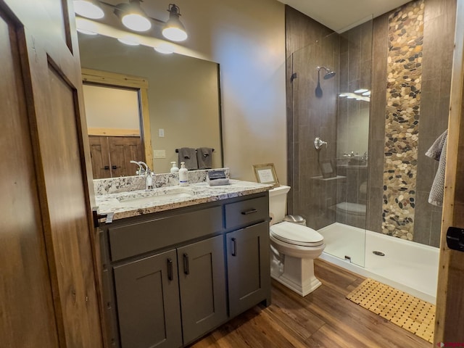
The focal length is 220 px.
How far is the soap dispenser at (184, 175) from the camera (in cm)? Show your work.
Opposite edges: (182, 162), (184, 186)
Real size ≈ 19.0 cm
Size in pixels = √((184 − 182)² + (186 − 162)²) = 24 px
Depth = focal length × real size ÷ size in pixels = 220 × 19.0 ÷ 24 = 174.2 cm
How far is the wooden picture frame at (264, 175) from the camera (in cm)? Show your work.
Opposite edges: (253, 165), (279, 185)
Real size ≈ 34.0 cm
Size in pixels = √((279 − 253)² + (185 − 165)²) = 33 px
Depth = focal length × real size ÷ size in pixels = 220 × 34.0 ÷ 33 = 226.7 cm
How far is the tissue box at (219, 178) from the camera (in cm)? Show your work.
Opposite edges: (206, 178), (229, 178)
Real size ≈ 19.4 cm
Size in pixels = 229 − 206 = 23 px
Depth = focal length × real size ÷ size in pixels = 220 × 19.4 ÷ 23 = 185.6 cm
